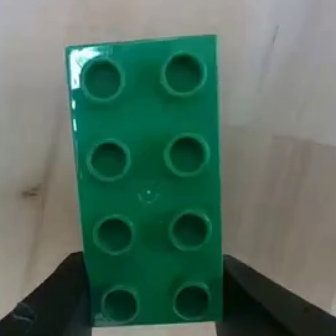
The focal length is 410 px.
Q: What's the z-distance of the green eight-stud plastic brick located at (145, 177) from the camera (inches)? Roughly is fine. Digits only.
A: 3
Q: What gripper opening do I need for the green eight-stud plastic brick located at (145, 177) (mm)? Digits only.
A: 29
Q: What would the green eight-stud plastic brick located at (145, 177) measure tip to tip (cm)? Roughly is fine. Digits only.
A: 6
